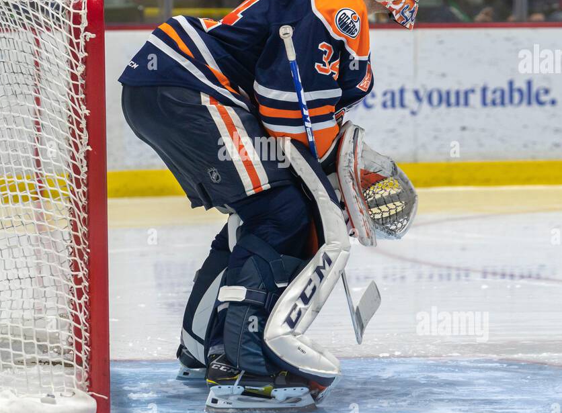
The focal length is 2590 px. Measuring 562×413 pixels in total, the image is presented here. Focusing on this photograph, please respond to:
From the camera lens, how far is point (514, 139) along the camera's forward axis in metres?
15.9

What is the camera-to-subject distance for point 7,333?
7032 mm

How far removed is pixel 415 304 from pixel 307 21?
3132mm

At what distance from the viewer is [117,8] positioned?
51.0 ft

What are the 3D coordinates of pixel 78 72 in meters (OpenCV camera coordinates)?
(-0.48, -0.32, 6.13)

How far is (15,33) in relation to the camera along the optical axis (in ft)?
21.9

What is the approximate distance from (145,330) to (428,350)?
1.06 m

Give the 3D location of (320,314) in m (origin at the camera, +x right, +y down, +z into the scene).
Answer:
(0.14, 0.38, 9.14)

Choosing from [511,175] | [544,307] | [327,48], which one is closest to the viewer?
[327,48]

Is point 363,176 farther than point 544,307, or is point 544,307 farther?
point 544,307

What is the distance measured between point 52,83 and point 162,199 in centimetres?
867

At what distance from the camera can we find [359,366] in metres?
7.53

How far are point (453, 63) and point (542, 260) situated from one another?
15.7ft

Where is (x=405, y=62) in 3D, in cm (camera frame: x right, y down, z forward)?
(75, -87, 1565)

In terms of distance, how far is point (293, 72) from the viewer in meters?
6.34

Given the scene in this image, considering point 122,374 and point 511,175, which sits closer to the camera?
point 122,374

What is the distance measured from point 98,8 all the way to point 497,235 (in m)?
6.59

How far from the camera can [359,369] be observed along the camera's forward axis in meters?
7.43

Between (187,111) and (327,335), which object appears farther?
(327,335)

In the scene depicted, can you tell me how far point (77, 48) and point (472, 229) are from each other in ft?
22.2

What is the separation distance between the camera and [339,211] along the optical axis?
6.58 metres

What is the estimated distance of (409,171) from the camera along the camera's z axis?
15.7 m

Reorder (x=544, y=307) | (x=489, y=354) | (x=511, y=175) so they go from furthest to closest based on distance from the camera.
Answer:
(x=511, y=175), (x=544, y=307), (x=489, y=354)
